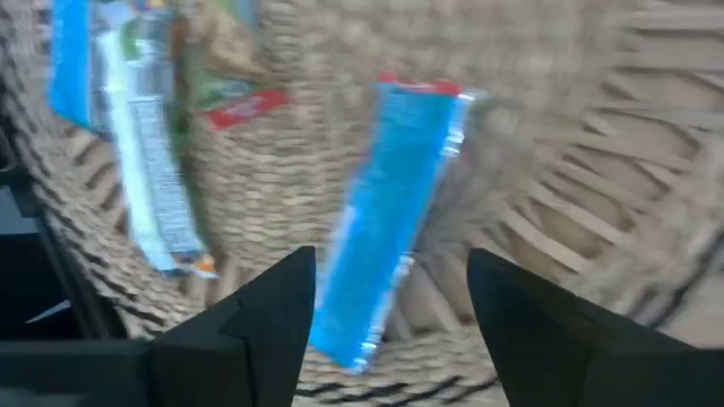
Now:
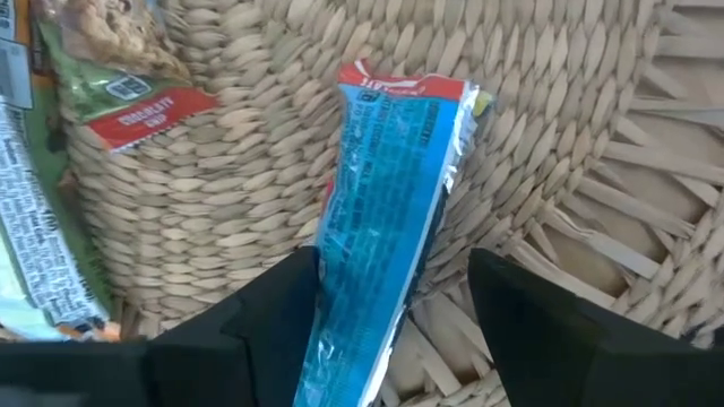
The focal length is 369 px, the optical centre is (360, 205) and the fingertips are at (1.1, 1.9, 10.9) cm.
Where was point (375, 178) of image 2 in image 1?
[395, 153]
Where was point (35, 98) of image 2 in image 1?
[175, 97]
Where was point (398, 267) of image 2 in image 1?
[406, 227]
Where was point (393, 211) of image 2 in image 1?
[404, 183]
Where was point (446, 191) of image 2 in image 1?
[447, 169]
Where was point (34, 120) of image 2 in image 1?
[173, 111]
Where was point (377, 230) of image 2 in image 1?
[391, 199]
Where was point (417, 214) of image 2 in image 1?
[422, 184]
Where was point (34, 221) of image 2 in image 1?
[166, 178]
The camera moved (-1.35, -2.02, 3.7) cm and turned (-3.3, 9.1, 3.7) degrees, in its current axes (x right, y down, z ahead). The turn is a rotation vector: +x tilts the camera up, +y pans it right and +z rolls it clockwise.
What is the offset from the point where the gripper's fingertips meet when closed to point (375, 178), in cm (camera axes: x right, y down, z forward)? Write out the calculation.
Same point in image 1: (395, 153)
Lens distortion: small
With the camera's turn undone = (395, 153) rotated by (3.3, -9.1, -3.7) degrees = (332, 131)
Shift in y = 131 - 178 = -47 px
Pixels from centre = 131 - 205 = -74 px
Depth = (focal length * move down - pixels from centre * move ahead) / shift = (369 * (-2.02) - (-74) * 3.7) / (-47) = (-745.38 - (-273.8)) / (-47) = -471.58 / (-47) = 10.0 cm
Right of the camera = (x - centre x) * depth / focal length = (375 - 360) * 10.0 / 369 = 0.4 cm
Down from the camera = (y - centre y) * depth / focal length = (178 - 205) * 10.0 / 369 = -0.7 cm
Offset = (right, down, depth) - fingertips = (0.4, -0.7, 10.0) - (1.1, 1.9, 10.9) = (-0.7, -2.6, -0.9) cm
If I closed now, would that point be between the fingertips? no
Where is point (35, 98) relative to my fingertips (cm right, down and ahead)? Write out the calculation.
Same point in image 1: (175, 97)
Lens distortion: small
With the camera's turn undone = (175, 97) rotated by (3.3, -9.1, -3.7) degrees = (81, 77)
Shift in x = 81 - 35 = 46 px
Pixels from centre = 81 - 360 = -279 px
Depth = (focal length * move right - pixels from centre * move ahead) / shift = (369 * (-1.35) - (-279) * 3.7) / 46 = (-498.15 - (-1032.3)) / 46 = 534.15 / 46 = 11.6 cm
Right of the camera: about -10.4 cm
Down from the camera: about -3.4 cm
Offset = (right, down, depth) - fingertips = (-10.4, -3.4, 11.6) - (1.1, 1.9, 10.9) = (-11.5, -5.3, 0.7) cm
If I closed now, would that point be between the fingertips? no
